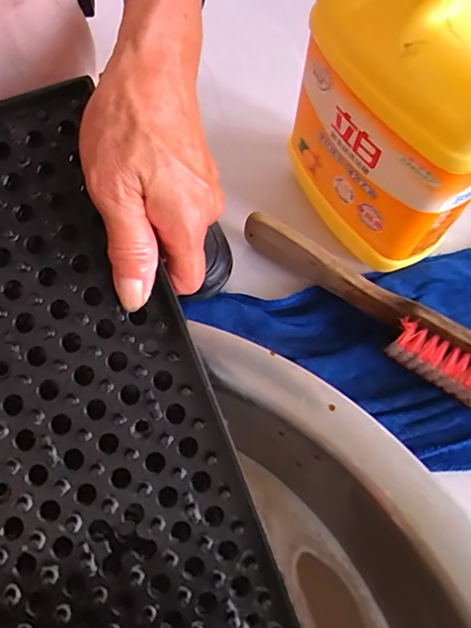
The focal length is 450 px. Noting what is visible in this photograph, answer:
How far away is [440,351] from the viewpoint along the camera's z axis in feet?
1.018

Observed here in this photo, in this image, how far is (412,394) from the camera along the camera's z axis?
0.341m

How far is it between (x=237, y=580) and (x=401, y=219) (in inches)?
8.55

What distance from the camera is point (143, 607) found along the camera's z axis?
0.219 meters

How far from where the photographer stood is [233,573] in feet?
0.734

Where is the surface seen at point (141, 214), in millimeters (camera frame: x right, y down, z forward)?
(-41, -44, 189)

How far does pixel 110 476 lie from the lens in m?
0.215

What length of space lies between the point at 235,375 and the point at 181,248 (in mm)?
75

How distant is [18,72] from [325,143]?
199mm

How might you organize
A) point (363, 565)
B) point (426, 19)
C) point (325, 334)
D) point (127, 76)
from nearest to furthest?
point (127, 76) < point (426, 19) < point (363, 565) < point (325, 334)

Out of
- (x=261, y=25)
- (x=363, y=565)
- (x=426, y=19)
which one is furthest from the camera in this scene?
(x=261, y=25)

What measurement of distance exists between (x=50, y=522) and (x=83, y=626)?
4.5cm

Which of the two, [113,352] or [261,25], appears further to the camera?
[261,25]

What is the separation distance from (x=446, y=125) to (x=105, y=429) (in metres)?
0.214

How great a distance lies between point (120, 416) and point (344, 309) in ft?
0.652

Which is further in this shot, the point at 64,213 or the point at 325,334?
the point at 325,334

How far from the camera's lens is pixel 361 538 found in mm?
259

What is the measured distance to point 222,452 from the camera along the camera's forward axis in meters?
0.219

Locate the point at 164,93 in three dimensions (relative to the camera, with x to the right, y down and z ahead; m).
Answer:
(-0.030, -0.093, 0.175)

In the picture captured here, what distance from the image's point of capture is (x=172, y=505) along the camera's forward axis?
21.9 centimetres

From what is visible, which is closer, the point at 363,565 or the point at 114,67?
the point at 114,67

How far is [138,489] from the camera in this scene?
216mm

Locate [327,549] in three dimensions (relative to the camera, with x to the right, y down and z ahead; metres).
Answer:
(0.050, 0.126, 0.275)
